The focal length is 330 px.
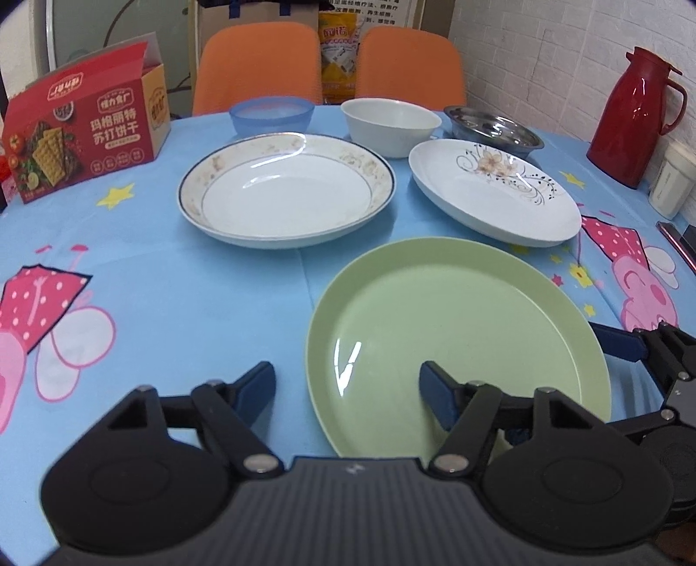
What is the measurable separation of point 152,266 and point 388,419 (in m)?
0.188

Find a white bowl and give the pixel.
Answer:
(389,124)

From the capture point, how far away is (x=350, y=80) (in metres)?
1.070

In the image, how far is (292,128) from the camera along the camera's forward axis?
317 millimetres

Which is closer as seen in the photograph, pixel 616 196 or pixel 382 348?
pixel 382 348

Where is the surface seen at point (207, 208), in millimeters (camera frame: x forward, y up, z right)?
(233, 65, -121)

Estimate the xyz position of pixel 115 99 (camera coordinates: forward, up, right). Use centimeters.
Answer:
(23.5, 21.1, -27.1)

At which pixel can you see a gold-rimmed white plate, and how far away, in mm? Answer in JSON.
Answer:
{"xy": [284, 189], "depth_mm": 271}

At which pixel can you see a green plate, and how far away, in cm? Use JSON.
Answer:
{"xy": [457, 322], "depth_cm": 19.2}

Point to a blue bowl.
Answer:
(272,114)

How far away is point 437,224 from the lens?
264 millimetres

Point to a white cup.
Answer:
(672,180)

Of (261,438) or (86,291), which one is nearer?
(261,438)

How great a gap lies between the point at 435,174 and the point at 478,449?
29.2 cm

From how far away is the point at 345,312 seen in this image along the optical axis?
7.27 inches

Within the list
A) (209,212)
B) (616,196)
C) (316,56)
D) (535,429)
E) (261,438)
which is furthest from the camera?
(316,56)

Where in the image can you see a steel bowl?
[493,130]

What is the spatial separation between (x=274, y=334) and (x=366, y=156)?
7.50 inches

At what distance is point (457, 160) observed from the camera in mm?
333

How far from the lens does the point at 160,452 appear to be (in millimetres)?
55

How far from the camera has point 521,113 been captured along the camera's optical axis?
81.9 centimetres

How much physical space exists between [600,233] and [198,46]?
1372 millimetres

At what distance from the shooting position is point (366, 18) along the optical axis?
987mm
